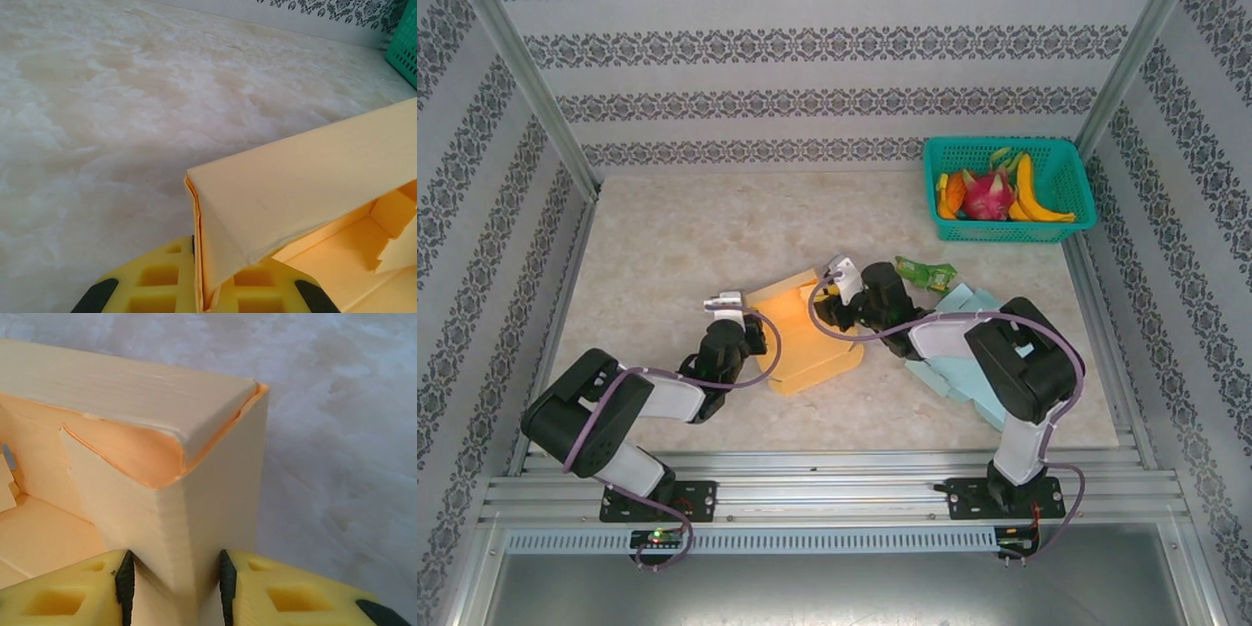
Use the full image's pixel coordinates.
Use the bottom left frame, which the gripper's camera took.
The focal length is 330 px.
The left-right offset of the box at (193, 488) with respect to the end effector is 0.3 cm to the right.
Seen from the wrist camera, the box at (193, 488) sits off the gripper axis vertically, at 3.2 cm up.
